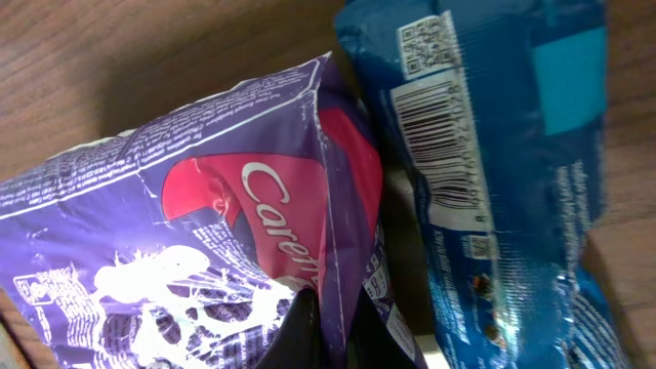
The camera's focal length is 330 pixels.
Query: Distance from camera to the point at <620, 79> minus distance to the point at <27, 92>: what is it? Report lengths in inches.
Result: Approximately -2.3 inches
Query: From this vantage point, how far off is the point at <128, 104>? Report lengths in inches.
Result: Approximately 5.1 inches
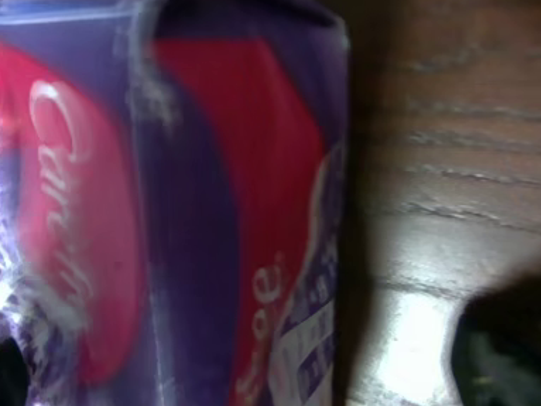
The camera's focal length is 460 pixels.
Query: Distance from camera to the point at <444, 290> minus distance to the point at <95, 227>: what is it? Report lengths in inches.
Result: Approximately 1.4 inches
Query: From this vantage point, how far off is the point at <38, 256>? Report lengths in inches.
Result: Approximately 2.7 inches
